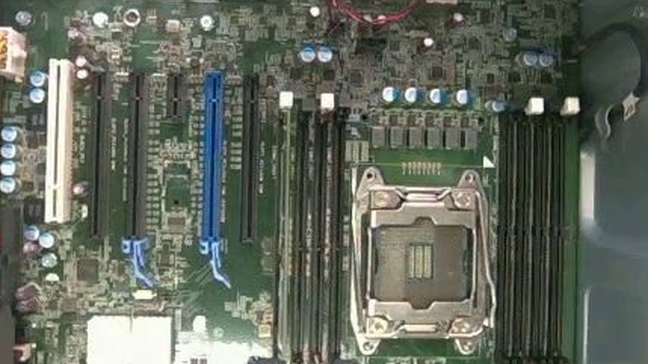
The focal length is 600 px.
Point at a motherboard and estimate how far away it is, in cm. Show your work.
Pixel: (253, 180)
Edges: (26, 242), (574, 230)
Size in pixels = √((574 − 26)² + (242 − 230)²) = 548 px
Actual size ≈ 30.4 cm
Depth = focal length × actual size / size in pixels = 600 × 30.4 / 548 = 33.3 cm
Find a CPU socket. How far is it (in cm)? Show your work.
Pixel: (420, 237)
Edges: (422, 336), (424, 187)
Size in pixels = √((424 − 422)² + (336 − 187)²) = 149 px
Actual size ≈ 8.2 cm
Depth = focal length × actual size / size in pixels = 600 × 8.2 / 149 = 33.0 cm
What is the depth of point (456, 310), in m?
0.328
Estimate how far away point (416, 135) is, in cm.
32.8
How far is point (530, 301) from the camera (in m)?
0.334
